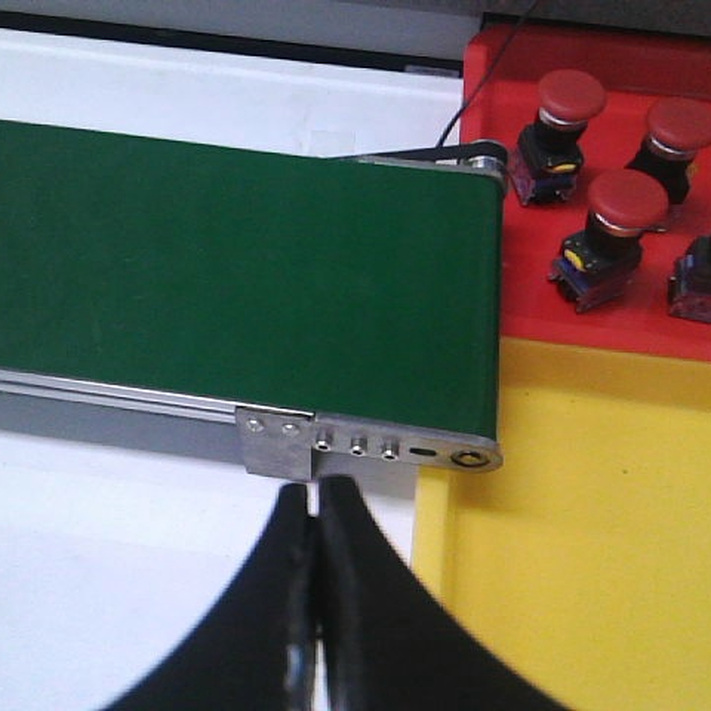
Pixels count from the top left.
Query: If the yellow tray at pixel (616, 562) is your reference, is the red button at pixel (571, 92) up or down in this image?
Result: Up
Query: Is a gripper opening of 2 centimeters too small to fit around the red button? True or false?
Result: True
Query: Move the red button, not the camera: which way, horizontally, gets it centred in the image?
Result: Left
Query: To sit in the horizontal centre of the image, should the yellow tray at pixel (616, 562) move right or left?
Result: Left
